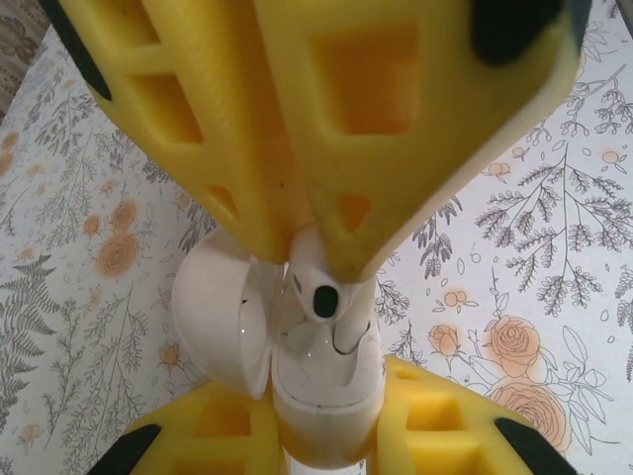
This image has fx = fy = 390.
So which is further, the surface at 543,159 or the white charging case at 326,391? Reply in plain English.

My answer is the surface at 543,159.

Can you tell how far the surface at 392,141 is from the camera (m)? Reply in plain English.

Depth: 0.037 metres.

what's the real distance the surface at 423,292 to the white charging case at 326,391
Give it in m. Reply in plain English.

They're about 0.202 metres apart.

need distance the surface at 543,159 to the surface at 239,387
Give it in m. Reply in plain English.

My estimate is 0.274 metres.

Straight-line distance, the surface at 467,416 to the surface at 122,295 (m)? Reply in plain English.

About 0.331 metres, straight-line.

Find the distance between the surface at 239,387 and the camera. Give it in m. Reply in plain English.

0.061 metres, roughly.

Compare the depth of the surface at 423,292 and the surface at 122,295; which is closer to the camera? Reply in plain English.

Looks like the surface at 423,292.

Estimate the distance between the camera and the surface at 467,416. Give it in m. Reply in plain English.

Estimated at 0.062 metres.

